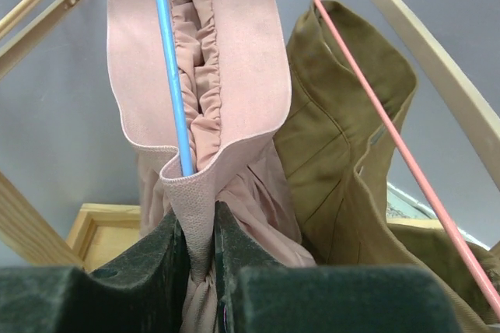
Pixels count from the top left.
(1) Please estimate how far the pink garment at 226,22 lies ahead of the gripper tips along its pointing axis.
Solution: ~10.7 cm
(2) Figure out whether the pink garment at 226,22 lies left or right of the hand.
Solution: Right
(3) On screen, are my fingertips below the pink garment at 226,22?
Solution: Yes
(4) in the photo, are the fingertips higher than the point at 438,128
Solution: No
